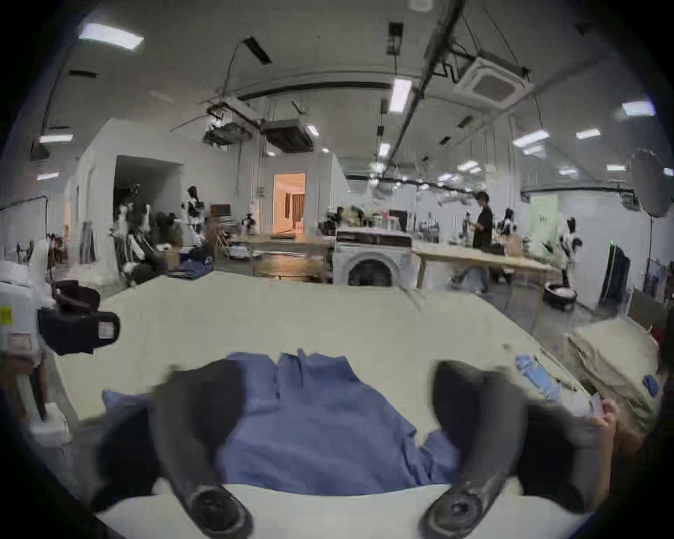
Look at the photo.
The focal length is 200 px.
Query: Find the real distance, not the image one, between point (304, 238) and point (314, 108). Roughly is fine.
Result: Straight line: 693 centimeters.
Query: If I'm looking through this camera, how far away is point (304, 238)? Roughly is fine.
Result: The camera is 184 centimeters from point (304, 238).
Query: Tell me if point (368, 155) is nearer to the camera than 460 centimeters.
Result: no
